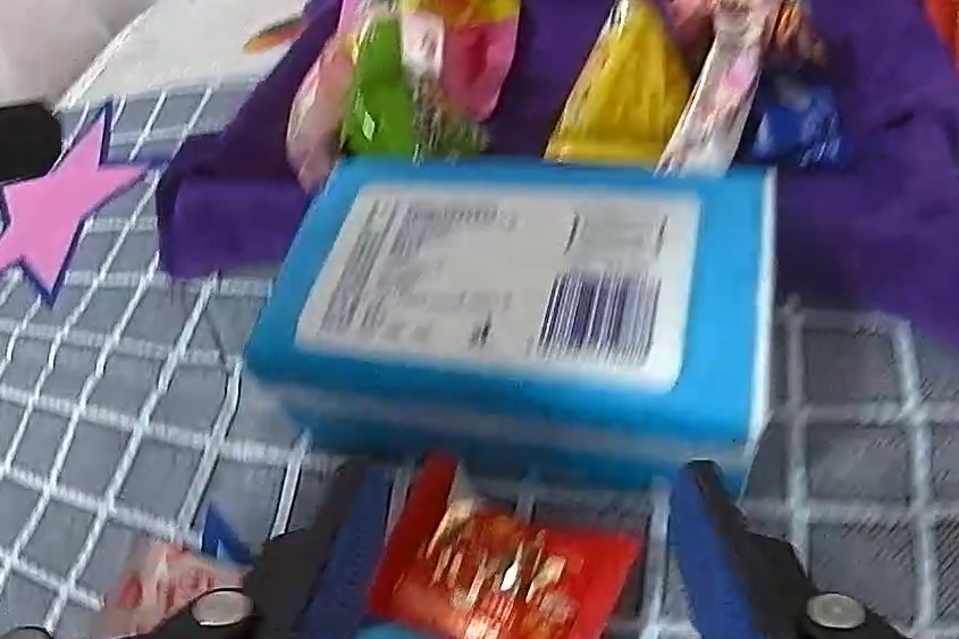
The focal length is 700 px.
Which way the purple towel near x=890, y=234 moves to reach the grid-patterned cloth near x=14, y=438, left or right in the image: left.
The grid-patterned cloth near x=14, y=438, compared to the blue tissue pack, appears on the left side in the image.
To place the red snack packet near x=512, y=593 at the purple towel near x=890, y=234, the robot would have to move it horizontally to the right in the image.
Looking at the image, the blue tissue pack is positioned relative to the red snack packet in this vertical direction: up.
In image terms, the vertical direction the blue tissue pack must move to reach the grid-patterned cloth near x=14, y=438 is down.
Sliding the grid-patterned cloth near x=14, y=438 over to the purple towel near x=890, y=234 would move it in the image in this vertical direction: up.
